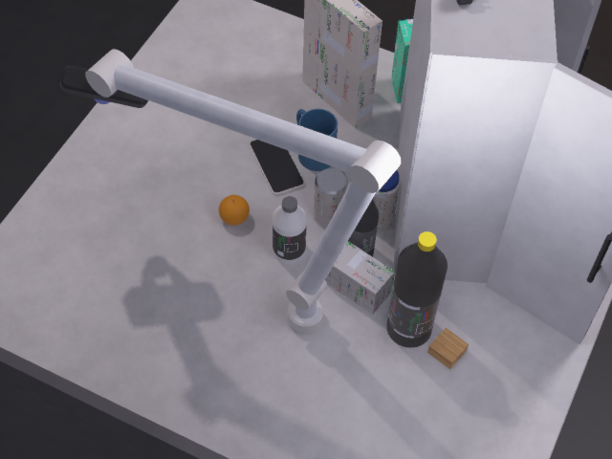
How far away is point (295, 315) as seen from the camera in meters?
2.041

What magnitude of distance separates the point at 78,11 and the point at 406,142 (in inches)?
66.35

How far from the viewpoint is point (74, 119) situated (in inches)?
122.69

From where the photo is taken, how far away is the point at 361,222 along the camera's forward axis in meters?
2.029

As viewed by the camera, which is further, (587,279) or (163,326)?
(163,326)

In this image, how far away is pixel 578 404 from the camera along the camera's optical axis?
264.4 centimetres

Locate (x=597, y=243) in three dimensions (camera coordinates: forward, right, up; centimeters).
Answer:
(181.3, 49.3, -2.3)

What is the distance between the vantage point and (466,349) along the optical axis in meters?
2.031

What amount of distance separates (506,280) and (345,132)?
51.0cm

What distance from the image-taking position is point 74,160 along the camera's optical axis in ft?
7.483

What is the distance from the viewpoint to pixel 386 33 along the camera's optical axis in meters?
3.330

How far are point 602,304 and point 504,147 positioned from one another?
0.507 metres

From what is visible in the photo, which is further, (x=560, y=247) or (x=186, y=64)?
(x=186, y=64)

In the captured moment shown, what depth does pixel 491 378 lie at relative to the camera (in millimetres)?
2014

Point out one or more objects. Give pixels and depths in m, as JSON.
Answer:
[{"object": "can", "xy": [328, 194], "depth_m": 2.099}]

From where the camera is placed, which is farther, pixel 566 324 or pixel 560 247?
pixel 566 324

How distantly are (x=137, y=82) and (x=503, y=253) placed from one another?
30.21 inches

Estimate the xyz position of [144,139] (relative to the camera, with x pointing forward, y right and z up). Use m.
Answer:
(2.316, -0.348, 0.195)
